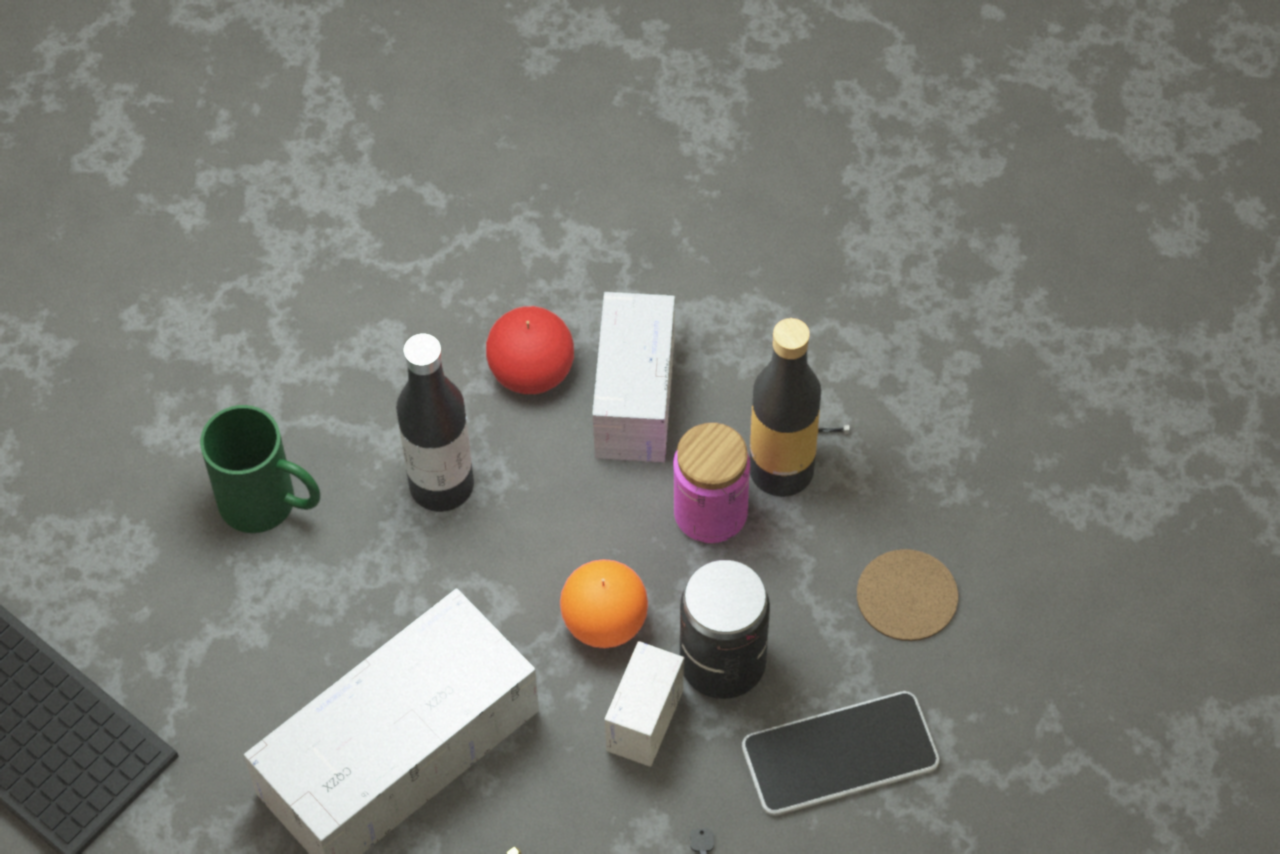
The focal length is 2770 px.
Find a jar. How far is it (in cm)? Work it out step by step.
Location: (711, 483)
Endpoints: (674, 483), (748, 483)
Apparent size = 748 - 674 = 74 px
Actual size: about 6.5 cm
Depth = focal length * actual size / apparent size = 2770 * 6.5 / 74 = 243.3 cm
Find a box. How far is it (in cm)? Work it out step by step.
Location: (634, 377)
Endpoints: (627, 459), (640, 294)
Apparent size = sqrt((640 - 627)^2 + (459 - 294)^2) = 166 px
Actual size: about 15.3 cm
Depth = focal length * actual size / apparent size = 2770 * 15.3 / 166 = 255.3 cm
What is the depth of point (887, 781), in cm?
238.0
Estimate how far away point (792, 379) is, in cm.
238.2
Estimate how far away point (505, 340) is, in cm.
253.7
